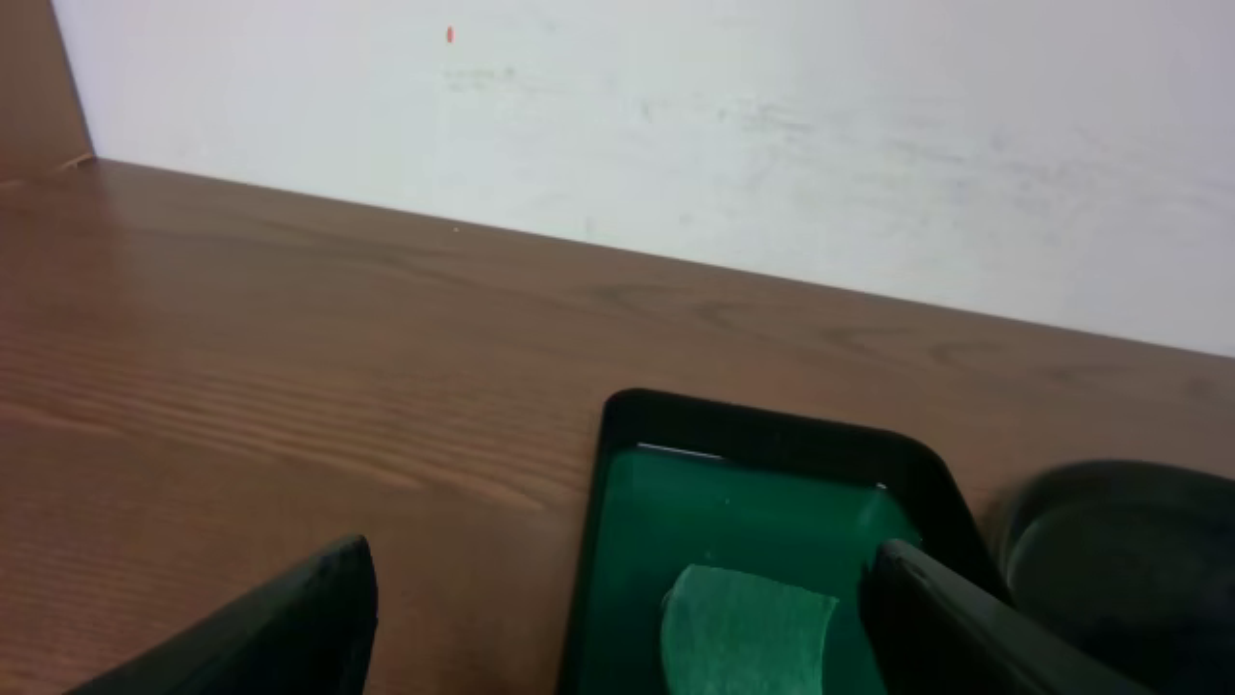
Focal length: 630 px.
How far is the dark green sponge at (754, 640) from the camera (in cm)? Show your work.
Physical size ~ 6.3 cm
Endpoints: (662, 625), (822, 652)
Size in pixels = sqrt((822 - 662)**2 + (652 - 625)**2) = 162 px
Depth = focal length * physical size / size in pixels = 630 * 6.3 / 162 = 24.5 cm
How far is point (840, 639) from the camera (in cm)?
27.7
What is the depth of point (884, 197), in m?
0.57
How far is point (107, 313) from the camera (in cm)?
40.3
